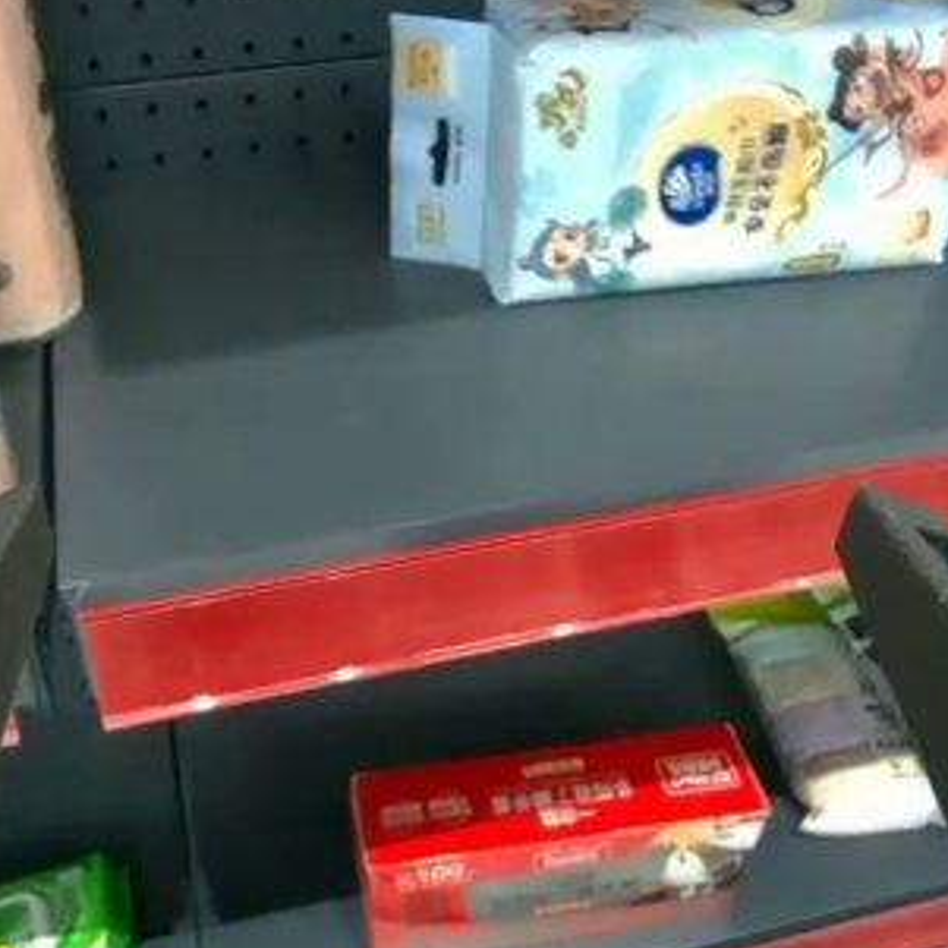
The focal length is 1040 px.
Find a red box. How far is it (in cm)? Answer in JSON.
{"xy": [565, 836], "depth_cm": 58.9}
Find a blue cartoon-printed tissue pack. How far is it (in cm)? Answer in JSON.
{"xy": [722, 121], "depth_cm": 39.5}
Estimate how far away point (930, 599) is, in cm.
10.8
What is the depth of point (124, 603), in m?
0.33
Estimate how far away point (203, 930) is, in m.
0.70
